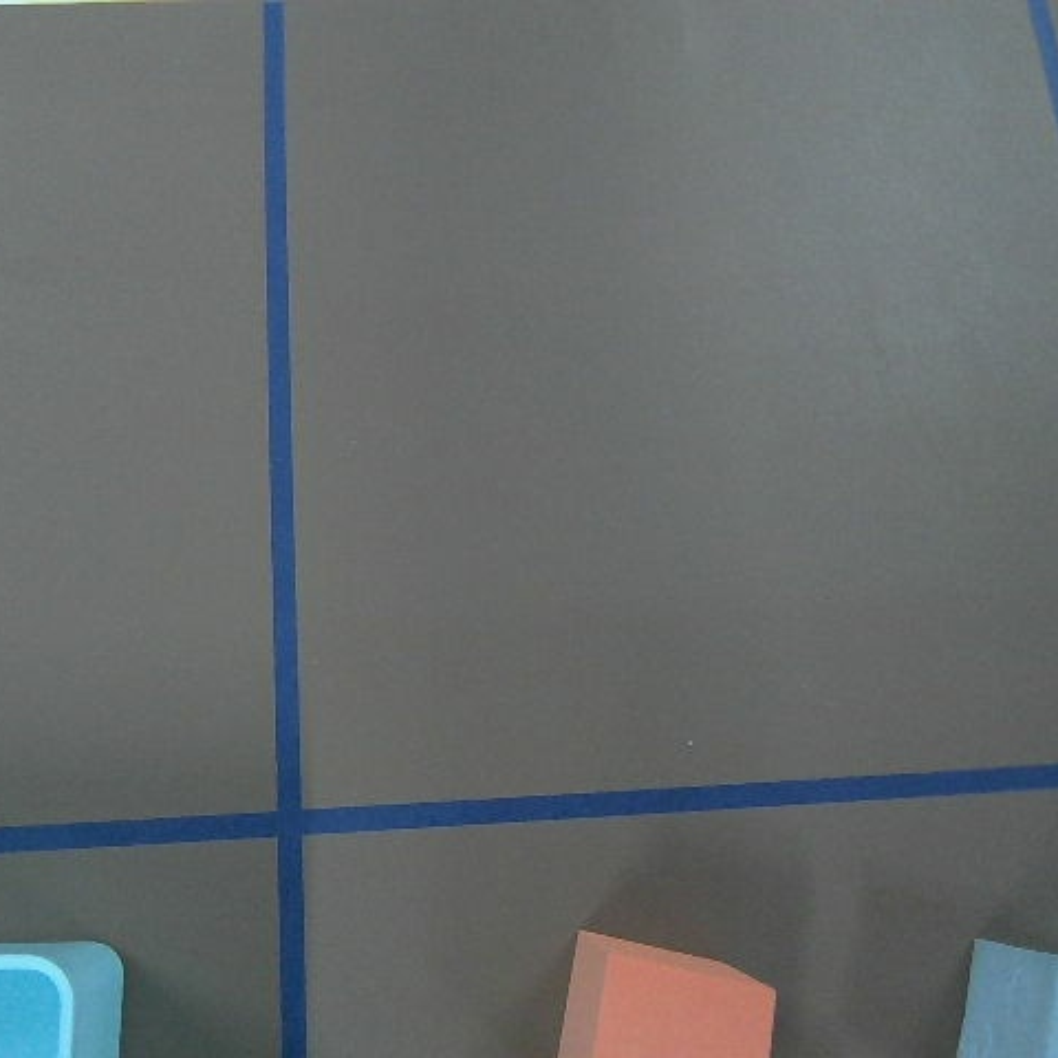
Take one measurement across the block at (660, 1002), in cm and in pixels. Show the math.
True size ≈ 7.6 cm
Edge pixels: (568, 994), (772, 1013)
Size in pixels = √((772 - 568)² + (1013 - 994)²) = 205 px
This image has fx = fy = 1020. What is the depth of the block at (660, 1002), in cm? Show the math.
Distance = focal length · true size / size in pixels = 1020 · 7.6 / 205 = 37.8 cm
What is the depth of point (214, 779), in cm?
42.2
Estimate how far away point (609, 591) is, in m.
0.45
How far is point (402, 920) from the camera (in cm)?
41.2
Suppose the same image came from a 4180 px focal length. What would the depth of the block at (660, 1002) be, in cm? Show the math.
Distance = focal length · true size / size in pixels = 4180 · 7.6 / 205 = 155.0 cm
